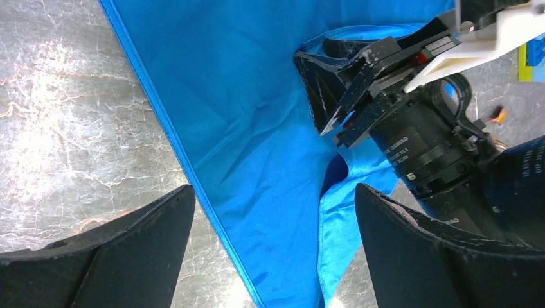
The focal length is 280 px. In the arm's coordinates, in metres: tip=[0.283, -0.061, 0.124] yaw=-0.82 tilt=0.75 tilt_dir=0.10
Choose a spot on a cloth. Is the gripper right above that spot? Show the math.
Cloth: pixel (273, 178)
Spot straight below the gripper: (209, 142)
Error right in the image ~ 0.065 m
Error up in the image ~ -0.049 m
Image right, in the arm's axes = (cos(yaw), sin(yaw)) = (cos(-0.82), sin(-0.82)) = (0.682, -0.731)
Image up, in the arm's axes = (-sin(yaw), cos(yaw)) = (0.731, 0.682)
Move = error right * image right + error up * image up = 0.065 * (0.682, -0.731) + (-0.049) * (0.731, 0.682) = (0.009, -0.081) m
New position = tip + move = (0.283, -0.061) + (0.009, -0.081) = (0.292, -0.142) m
Distance to move = sqrt(0.009**2 + (-0.081)**2) = 0.081 m
Lined up (within 0.02 m)? 0.081 >= 0.02, so no
